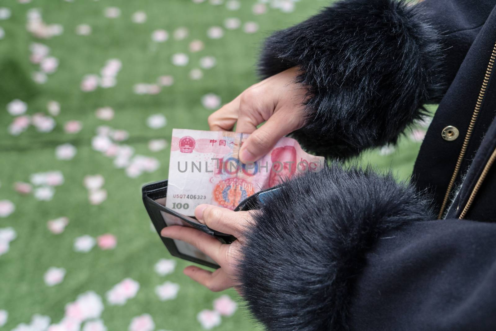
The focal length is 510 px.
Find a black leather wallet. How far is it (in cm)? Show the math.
Position in the image: (180, 219)
Edge pixels: (150, 218), (263, 203)
Apparent span = √((263 − 150)² + (218 − 203)²) = 114 px
Physical span ≈ 9.9 cm
Depth = focal length × physical span / apparent span = 510 × 9.9 / 114 = 44.3 cm
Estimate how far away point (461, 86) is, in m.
0.398
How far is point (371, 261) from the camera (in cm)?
32.0
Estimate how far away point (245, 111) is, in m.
0.453
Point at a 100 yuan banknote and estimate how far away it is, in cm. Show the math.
Position in the image: (224, 168)
Edge pixels: (169, 174), (324, 159)
Apparent span = √((324 − 169)² + (174 − 159)²) = 156 px
Physical span ≈ 14.1 cm
Depth = focal length × physical span / apparent span = 510 × 14.1 / 156 = 46.1 cm
